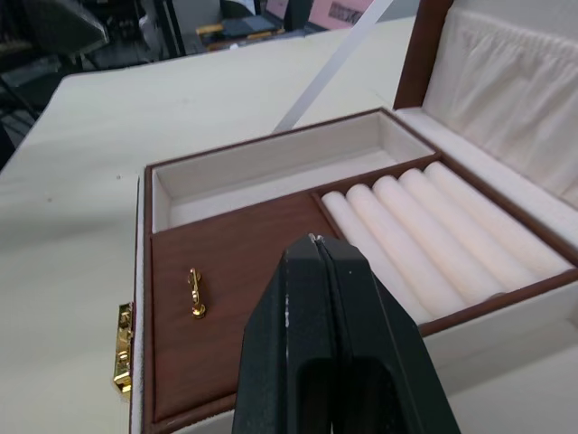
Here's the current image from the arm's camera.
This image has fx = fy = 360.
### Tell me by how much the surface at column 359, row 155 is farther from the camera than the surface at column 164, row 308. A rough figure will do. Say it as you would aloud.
One hundred fourteen millimetres.

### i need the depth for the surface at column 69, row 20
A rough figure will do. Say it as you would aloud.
One hundred eighty-one millimetres.

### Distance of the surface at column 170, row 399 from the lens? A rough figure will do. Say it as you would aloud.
One hundred one millimetres.

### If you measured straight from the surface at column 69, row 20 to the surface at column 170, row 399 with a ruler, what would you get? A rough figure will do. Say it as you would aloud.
One hundred ninety-one millimetres.

